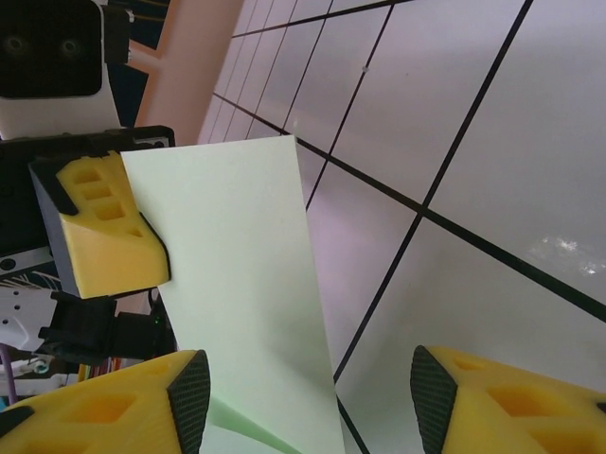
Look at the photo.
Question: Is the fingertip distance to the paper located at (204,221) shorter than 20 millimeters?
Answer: No.

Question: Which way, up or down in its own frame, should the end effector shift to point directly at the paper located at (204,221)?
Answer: Up.

